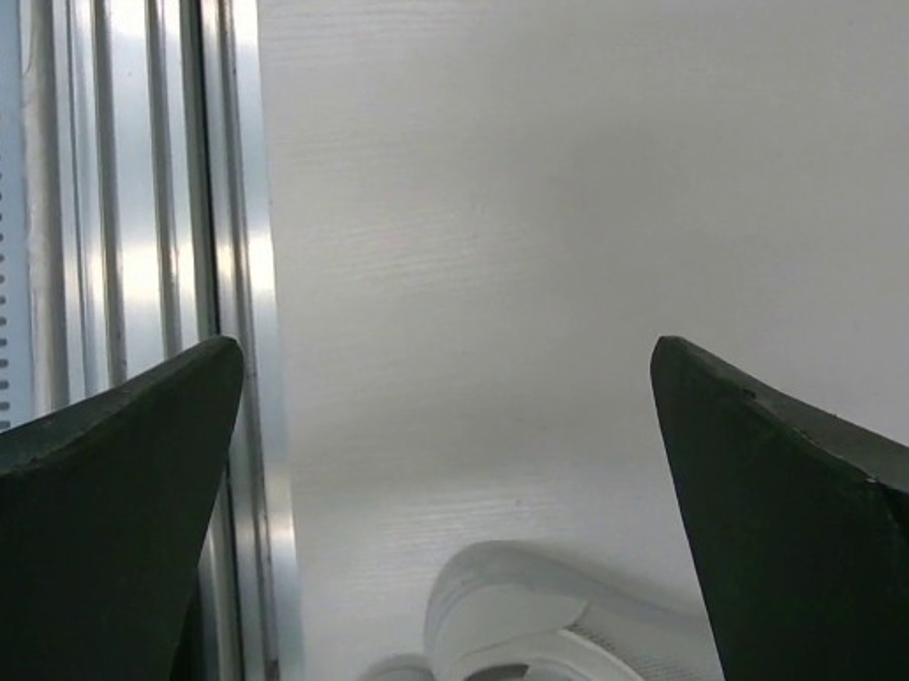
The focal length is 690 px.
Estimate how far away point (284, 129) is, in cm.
36.4
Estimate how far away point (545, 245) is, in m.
0.353
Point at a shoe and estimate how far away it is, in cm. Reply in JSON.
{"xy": [515, 615], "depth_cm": 28.7}
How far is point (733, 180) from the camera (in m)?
0.352
